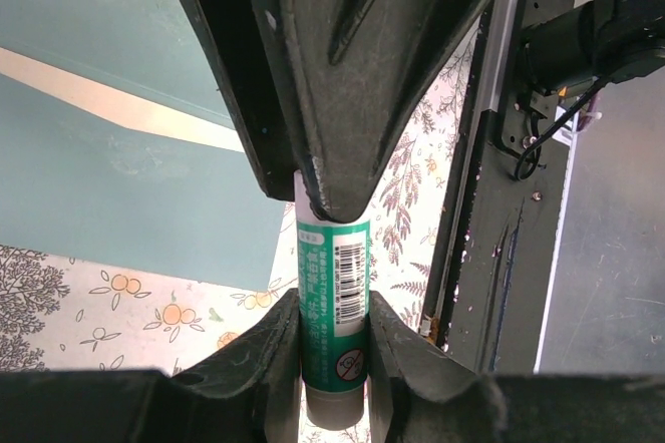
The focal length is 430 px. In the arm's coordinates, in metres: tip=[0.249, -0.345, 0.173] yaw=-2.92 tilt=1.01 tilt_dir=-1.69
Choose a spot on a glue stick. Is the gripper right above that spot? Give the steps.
Glue stick: at (331, 243)
Spot straight below the gripper: (227, 284)
Error right in the picture ≈ -0.021 m (measured parallel to the ground, though from here the point appears right of the landing spot)
Error up in the picture ≈ 0.017 m
Picture right, in the arm's axes = (cos(yaw), sin(yaw)) = (cos(-2.92), sin(-2.92)) = (-0.976, -0.220)
Picture up, in the arm's axes = (-sin(yaw), cos(yaw)) = (0.220, -0.976)
Move = error right * picture right + error up * picture up = -0.021 * (-0.976, -0.220) + 0.017 * (0.220, -0.976) = (0.024, -0.012) m
Target = tip + move = (0.249, -0.345) + (0.024, -0.012) = (0.273, -0.357) m
Length of the move = sqrt(0.024^2 + (-0.012)^2) = 0.027 m
Lined up (within 0.02 m)? 0.027 >= 0.02, so no
